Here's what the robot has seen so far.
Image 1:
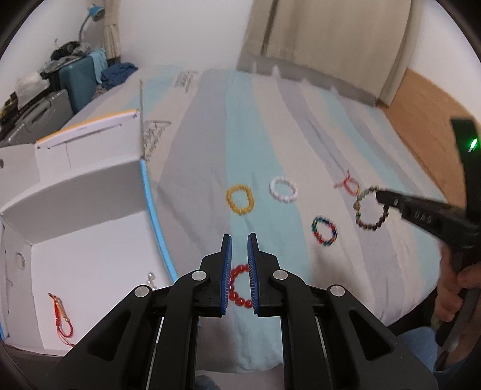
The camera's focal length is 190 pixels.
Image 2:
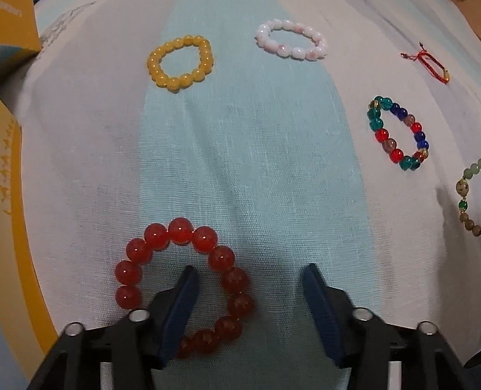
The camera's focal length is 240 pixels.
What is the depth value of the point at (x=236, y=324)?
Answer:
~0.104 m.
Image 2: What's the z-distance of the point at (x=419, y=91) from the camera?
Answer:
~0.184 m.
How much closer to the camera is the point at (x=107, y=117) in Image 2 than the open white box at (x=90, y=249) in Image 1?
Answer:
0.095 m.
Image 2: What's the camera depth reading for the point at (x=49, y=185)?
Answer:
~0.126 m.
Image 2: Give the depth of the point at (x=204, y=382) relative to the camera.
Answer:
~0.094 m.
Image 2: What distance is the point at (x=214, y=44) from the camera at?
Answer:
~0.179 m.
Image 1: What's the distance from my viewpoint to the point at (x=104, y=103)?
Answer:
~0.603 m.
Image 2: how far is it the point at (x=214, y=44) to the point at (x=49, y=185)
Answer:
~0.175 m.
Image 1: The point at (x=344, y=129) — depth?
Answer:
~0.770 m.
